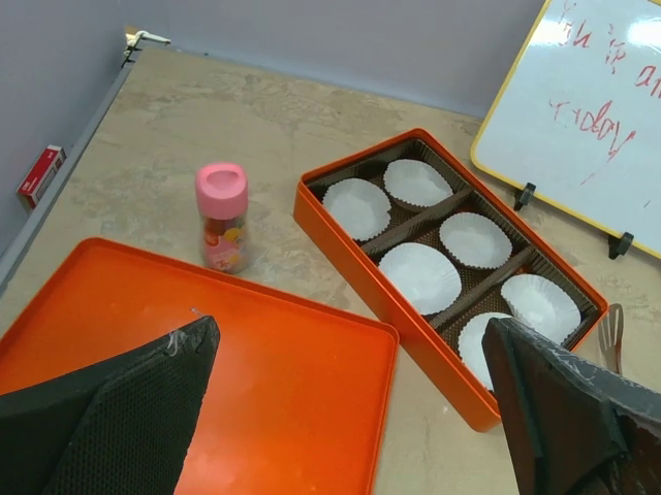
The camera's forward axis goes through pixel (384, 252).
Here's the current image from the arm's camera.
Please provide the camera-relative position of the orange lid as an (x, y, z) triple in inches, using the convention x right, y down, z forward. (-3.1, 5.5, 15.4)
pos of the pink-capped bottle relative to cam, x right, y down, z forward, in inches (-5.2, -2.3, 14.2)
